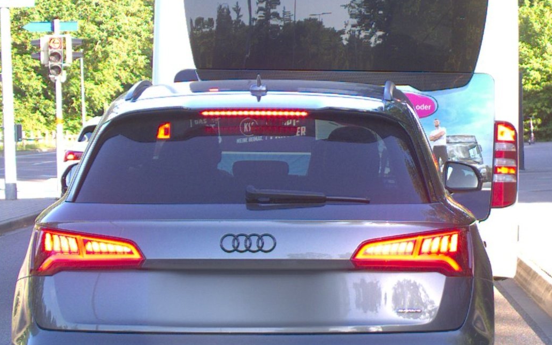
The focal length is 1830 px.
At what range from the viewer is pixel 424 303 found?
6.62 meters

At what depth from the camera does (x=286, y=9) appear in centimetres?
1223

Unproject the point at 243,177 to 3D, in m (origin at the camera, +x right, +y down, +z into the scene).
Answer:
(-0.12, 0.02, 6.68)

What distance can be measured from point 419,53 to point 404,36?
18 cm

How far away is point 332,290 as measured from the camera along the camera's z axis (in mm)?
6475

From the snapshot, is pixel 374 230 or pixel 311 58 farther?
pixel 311 58

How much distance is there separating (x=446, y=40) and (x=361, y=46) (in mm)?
571

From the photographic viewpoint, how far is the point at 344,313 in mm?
6619

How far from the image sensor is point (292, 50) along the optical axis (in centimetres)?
1237

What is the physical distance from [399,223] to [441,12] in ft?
19.2

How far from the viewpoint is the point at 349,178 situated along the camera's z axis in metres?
6.70

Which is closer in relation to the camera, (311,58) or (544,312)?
(311,58)

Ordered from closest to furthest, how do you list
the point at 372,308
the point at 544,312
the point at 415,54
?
the point at 372,308
the point at 415,54
the point at 544,312

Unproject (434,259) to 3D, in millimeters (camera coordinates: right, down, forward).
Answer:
(578, 313, 6656)

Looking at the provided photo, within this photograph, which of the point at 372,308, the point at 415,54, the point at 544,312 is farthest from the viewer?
the point at 544,312

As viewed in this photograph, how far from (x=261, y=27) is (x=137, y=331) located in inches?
234

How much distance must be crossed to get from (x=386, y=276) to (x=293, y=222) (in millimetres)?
395

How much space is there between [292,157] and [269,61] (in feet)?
18.9

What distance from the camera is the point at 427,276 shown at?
6710 mm

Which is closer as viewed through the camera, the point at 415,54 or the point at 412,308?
the point at 412,308

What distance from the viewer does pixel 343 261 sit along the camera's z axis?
6576 millimetres

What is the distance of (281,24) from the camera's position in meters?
12.3

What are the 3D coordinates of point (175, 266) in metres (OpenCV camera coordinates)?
(-0.36, 0.34, 6.62)
